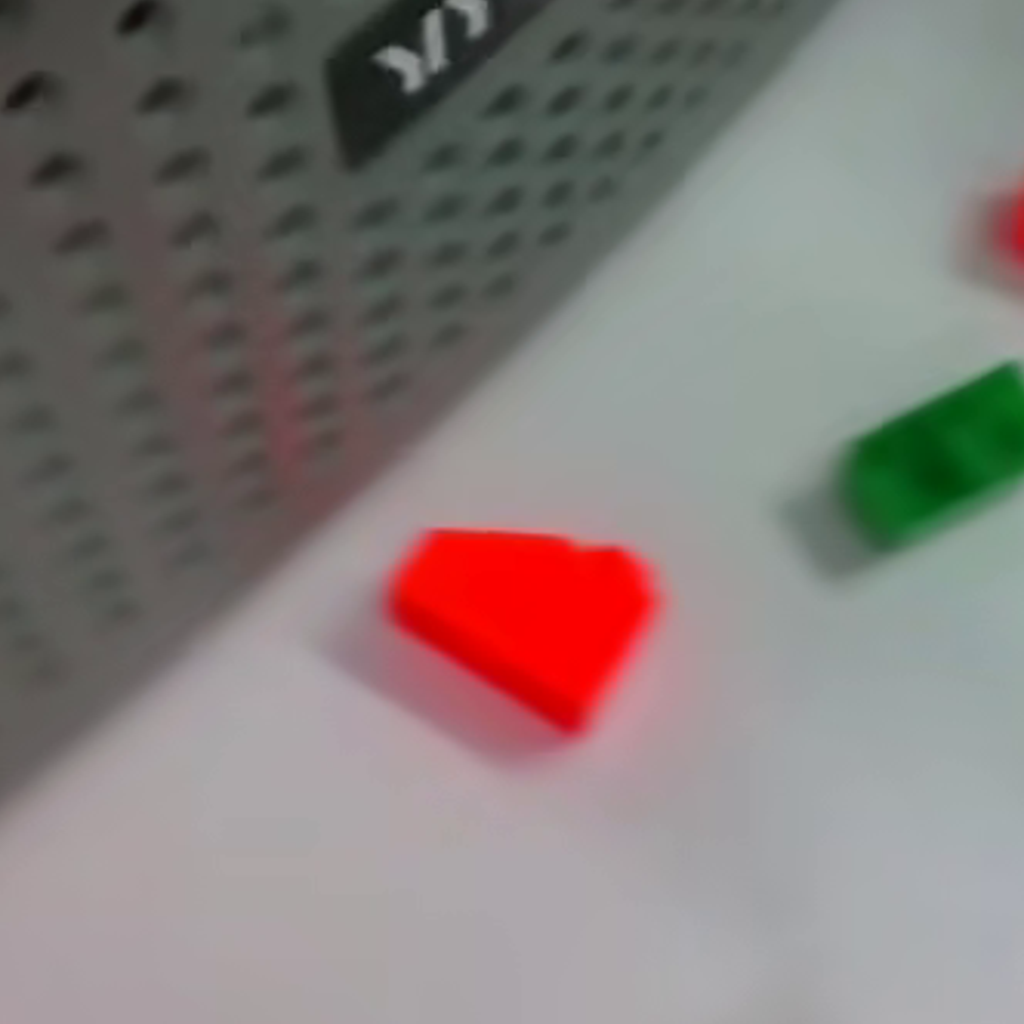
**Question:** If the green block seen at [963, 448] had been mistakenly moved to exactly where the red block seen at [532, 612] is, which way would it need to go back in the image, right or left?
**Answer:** right

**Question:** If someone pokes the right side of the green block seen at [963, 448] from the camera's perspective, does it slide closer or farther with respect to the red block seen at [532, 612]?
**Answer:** closer

